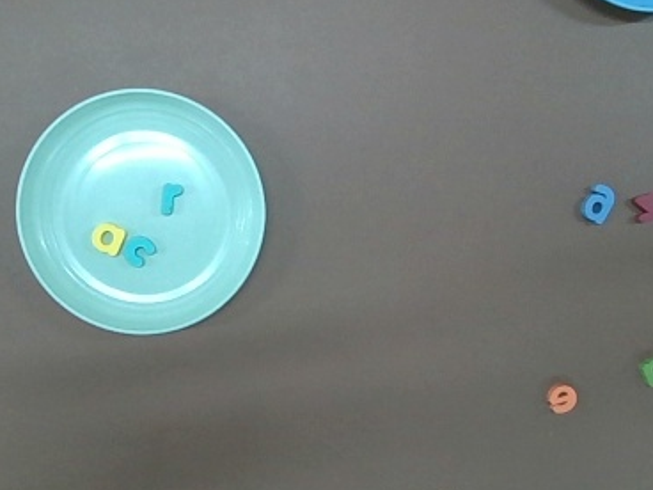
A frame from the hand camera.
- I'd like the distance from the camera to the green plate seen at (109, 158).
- 55.2 cm.
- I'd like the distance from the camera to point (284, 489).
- 60.9 cm.
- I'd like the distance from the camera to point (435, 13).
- 60.1 cm.
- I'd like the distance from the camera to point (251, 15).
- 57.1 cm.
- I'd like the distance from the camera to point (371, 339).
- 61.4 cm.
